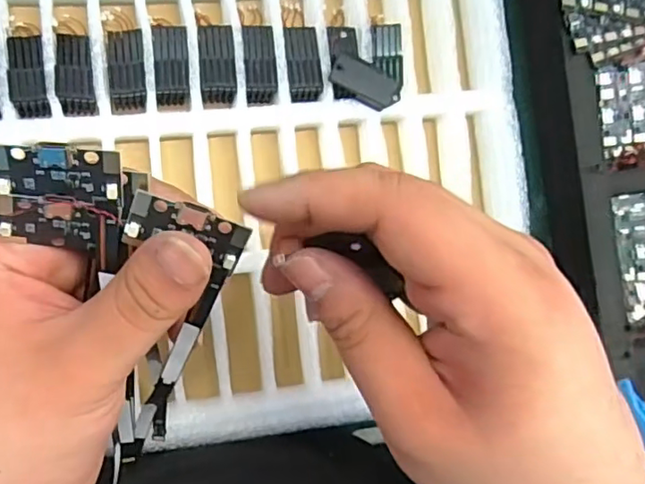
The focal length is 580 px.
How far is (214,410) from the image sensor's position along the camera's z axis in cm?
30.2

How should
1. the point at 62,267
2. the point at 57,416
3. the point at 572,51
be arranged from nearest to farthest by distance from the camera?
the point at 57,416, the point at 62,267, the point at 572,51

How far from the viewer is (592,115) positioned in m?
0.428

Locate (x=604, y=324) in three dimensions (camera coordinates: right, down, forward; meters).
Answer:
(0.174, 0.053, 0.427)

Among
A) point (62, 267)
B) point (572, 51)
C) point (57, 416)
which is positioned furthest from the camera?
point (572, 51)

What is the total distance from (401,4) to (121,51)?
164mm

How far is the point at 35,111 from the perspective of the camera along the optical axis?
0.913ft

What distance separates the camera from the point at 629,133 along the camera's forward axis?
0.440m

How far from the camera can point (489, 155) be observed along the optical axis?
1.219 ft

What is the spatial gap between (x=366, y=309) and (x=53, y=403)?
9.7 centimetres

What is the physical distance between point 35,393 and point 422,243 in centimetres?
11.5

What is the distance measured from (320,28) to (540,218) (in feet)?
0.722

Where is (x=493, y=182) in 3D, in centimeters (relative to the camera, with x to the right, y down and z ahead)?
(9.4, -3.5, 37.1)

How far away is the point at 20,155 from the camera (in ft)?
0.470

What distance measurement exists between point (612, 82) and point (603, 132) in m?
0.032

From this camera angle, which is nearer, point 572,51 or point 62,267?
point 62,267

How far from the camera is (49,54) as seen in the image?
0.279m

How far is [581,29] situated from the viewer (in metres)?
0.418

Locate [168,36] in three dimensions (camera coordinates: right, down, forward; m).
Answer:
(-0.085, -0.112, 0.303)

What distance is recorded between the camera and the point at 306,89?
32.9cm

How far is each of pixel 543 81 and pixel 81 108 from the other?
31.1 centimetres

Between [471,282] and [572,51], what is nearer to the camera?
[471,282]

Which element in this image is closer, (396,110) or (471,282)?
(471,282)
